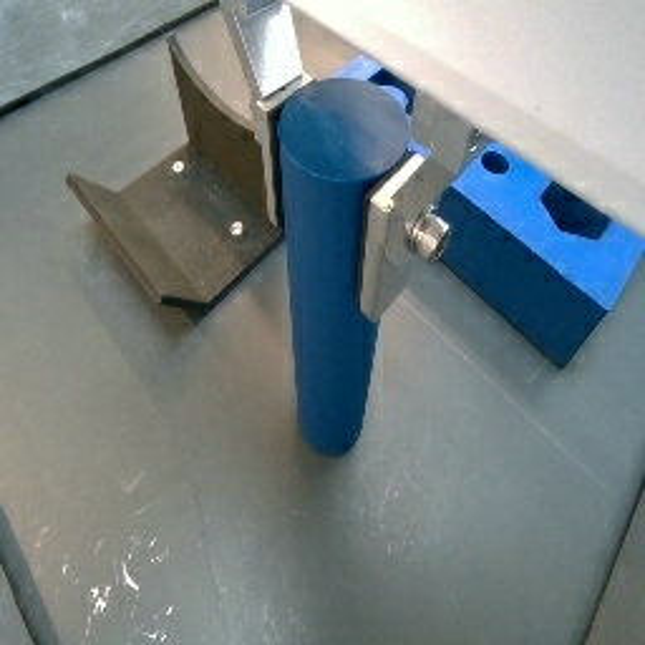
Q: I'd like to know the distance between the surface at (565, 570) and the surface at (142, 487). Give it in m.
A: Roughly 0.231 m.
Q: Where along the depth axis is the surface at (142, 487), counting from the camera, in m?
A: Roughly 0.221 m.
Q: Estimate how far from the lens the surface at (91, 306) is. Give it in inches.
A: Roughly 10.8 in.
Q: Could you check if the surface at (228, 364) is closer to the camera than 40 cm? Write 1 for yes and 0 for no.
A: 1
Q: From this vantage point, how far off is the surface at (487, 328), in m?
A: Roughly 0.269 m.
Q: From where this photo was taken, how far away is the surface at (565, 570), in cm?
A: Roughly 20.4 cm.
